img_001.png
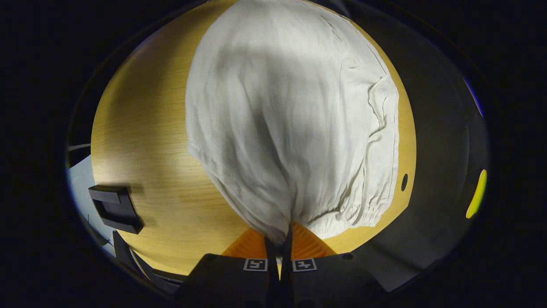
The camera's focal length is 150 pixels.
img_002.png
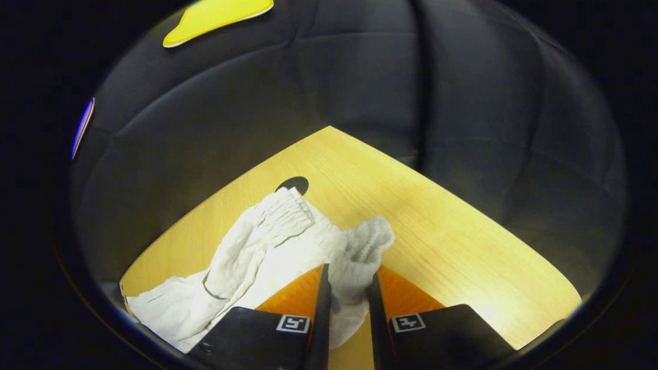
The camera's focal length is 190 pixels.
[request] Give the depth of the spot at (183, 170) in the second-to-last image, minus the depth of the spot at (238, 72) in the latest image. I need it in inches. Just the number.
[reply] -4.2
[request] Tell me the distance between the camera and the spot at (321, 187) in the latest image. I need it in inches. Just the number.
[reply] 10.2
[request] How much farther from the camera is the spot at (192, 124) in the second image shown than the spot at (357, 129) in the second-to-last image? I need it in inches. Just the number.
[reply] 3.2
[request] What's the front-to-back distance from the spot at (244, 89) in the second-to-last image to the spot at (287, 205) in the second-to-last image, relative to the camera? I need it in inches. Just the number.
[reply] 0.8
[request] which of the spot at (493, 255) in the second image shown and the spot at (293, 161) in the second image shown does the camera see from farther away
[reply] spot at (293, 161) in the second image shown
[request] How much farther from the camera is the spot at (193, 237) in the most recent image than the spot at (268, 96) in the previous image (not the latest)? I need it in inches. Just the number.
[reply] 6.9
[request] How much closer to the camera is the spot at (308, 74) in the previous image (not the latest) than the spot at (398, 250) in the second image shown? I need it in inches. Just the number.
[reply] 2.5
